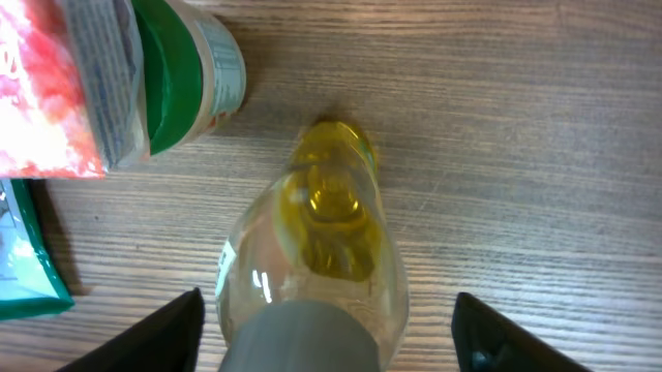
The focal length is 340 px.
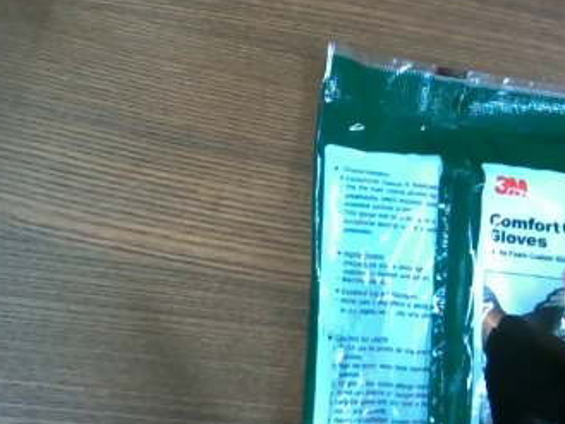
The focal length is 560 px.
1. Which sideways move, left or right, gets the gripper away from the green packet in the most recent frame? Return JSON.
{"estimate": "left"}
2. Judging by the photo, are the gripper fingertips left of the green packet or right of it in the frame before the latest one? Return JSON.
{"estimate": "right"}
